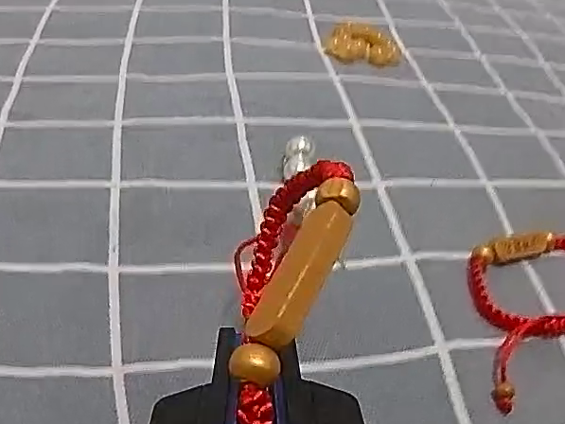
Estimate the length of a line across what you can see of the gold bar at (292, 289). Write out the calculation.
Actual size ≈ 2.8 cm
Edges: (263, 343), (340, 204)
Apparent size = √((340 - 263)² + (343 - 204)²) = 159 px
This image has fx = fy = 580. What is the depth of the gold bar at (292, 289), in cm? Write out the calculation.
Depth = focal length · actual size / apparent size = 580 · 2.8 / 159 = 10.2 cm
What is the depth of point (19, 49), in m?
0.265
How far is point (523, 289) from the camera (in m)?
0.193
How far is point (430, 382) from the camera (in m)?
0.164
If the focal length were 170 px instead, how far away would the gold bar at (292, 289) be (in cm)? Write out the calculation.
Depth = focal length · actual size / apparent size = 170 · 2.8 / 159 = 3.0 cm
